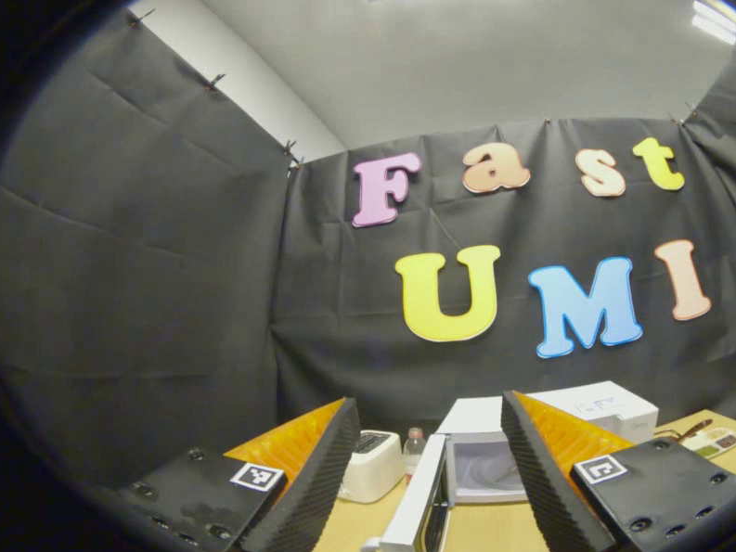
Depth of the spot at (387, 83) from the viewer, in cm? Roughly is fine. 202 cm
How much farther into the scene does the white toaster near (372, 464) lie than the microwave near (481, 455), in cm? Roughly is fine. 14 cm
Checking: how far is the white box near (606, 408) from my camera right now, in cm? Roughly is fine. 39 cm
What's the z-distance of the small bottle near (413, 450) from the camera, in cm? Roughly is fine. 59 cm
How far into the scene is the spot at (397, 203), counting from the camera, in cm? Roughly is fine. 113 cm
What's the additional depth of the spot at (410, 107) compared with the spot at (290, 435), in cm? Roughly is fine. 215 cm
What's the straight distance from the white box near (606, 408) over to the spot at (410, 107), in cm? Roughly is fine. 277 cm
What distance is the spot at (357, 59) from the camera at, in cm? Roughly is fine. 180 cm
